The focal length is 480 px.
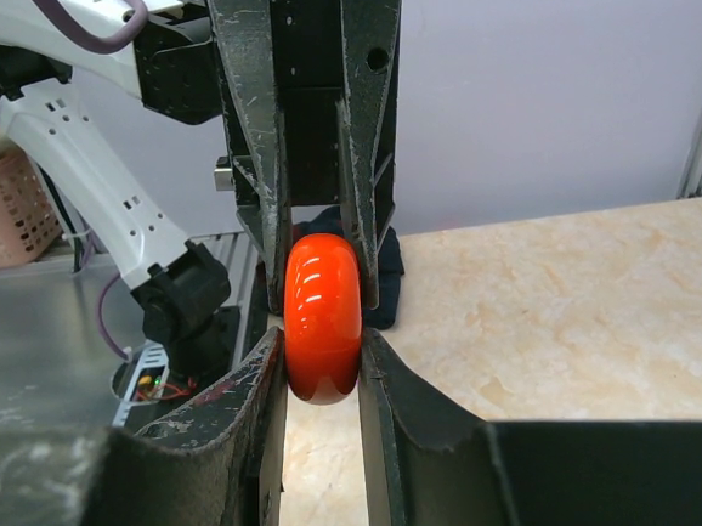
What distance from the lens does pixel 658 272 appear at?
2.003ft

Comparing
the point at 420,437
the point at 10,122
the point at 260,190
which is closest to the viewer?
the point at 420,437

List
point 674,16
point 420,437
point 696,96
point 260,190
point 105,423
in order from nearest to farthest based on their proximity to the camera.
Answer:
point 420,437 < point 260,190 < point 105,423 < point 674,16 < point 696,96

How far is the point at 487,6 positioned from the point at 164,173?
1.733ft

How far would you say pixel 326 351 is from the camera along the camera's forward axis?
118mm

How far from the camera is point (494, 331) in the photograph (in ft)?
1.820

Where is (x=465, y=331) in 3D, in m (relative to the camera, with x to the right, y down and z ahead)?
(0.134, 0.080, 0.560)

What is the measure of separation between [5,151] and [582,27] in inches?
33.45

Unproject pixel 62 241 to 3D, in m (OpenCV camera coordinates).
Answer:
(-0.510, -0.039, 0.824)

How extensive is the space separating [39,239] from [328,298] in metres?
0.840

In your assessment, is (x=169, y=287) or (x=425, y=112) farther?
(x=425, y=112)

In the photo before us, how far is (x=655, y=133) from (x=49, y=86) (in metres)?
0.822

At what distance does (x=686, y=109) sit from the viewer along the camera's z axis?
0.740 meters

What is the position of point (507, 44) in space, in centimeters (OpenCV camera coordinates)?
(21.8, -30.5, 67.0)

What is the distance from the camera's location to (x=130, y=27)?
0.278m

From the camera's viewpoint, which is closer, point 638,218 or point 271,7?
point 271,7

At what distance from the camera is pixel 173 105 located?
0.974 feet

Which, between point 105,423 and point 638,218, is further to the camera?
point 638,218

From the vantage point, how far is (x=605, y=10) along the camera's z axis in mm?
655

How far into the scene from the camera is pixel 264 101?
0.152m

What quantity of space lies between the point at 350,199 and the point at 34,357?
61.3 centimetres

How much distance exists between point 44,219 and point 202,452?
2.939 ft

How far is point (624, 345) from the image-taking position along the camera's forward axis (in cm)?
51.5
